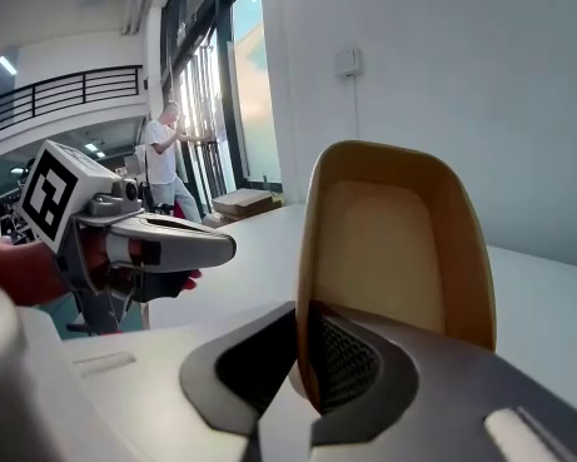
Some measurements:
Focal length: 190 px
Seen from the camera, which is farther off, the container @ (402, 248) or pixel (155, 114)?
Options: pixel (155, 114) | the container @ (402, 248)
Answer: pixel (155, 114)
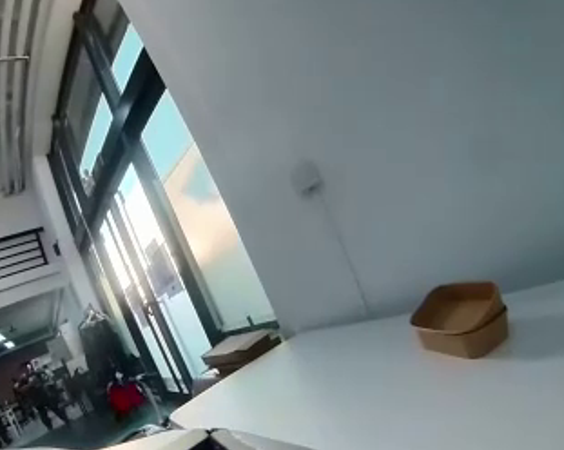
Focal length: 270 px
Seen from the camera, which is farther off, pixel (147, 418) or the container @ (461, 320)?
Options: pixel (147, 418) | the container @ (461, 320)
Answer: pixel (147, 418)
